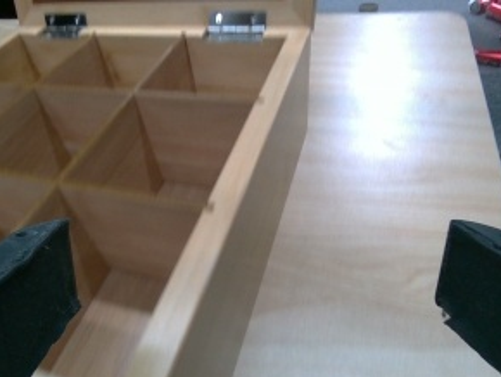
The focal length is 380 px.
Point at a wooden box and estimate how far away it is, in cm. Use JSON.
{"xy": [126, 128], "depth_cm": 19.9}
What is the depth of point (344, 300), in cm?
18.5
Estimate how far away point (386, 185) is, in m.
0.23
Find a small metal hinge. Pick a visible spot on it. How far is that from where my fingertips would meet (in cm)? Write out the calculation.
Where the fingertips would meet: pixel (253, 229), depth ~ 11.2 cm
Small metal hinge: pixel (235, 26), depth ~ 23.7 cm
Ahead = object depth - fingertip depth = 23.7 - 11.2 = 12.5 cm
Right of the fingertips ~ -0.1 cm
Down from the fingertips ~ -12.0 cm
Total distance = sqrt(ahead**2 + right**2 + down**2) = sqrt(12.5**2 + (-0.1)**2 + (-12.0)**2) = 17.3 cm
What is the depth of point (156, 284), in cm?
19.8
